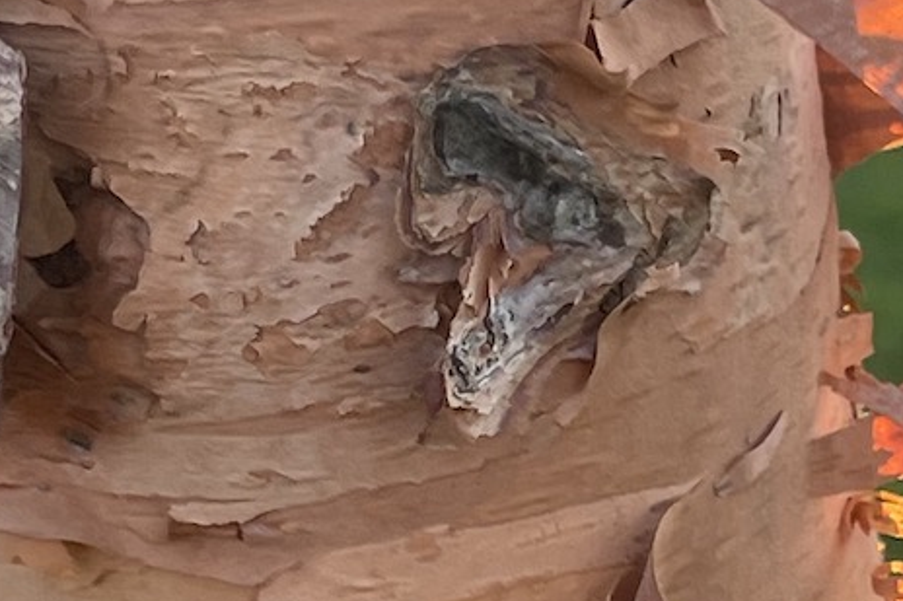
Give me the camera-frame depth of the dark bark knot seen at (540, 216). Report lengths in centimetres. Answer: 47.5
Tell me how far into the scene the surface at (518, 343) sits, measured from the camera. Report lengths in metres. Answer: 0.474
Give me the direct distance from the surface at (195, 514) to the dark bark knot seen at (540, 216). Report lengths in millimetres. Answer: 59
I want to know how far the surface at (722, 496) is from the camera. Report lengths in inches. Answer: 20.2
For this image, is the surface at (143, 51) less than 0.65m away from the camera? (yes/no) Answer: yes
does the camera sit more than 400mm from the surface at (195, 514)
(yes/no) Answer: yes
